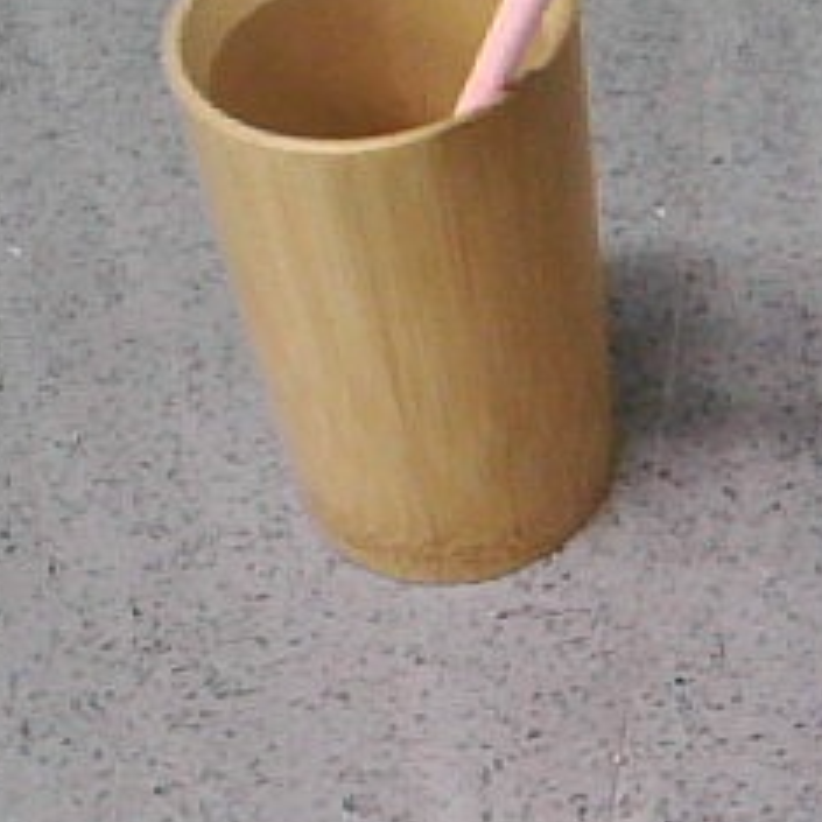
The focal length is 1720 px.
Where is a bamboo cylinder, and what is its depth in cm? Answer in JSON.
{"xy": [411, 246], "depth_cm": 32.3}
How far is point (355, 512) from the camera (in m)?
0.391
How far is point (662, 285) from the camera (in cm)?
47.2
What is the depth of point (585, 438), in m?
0.396
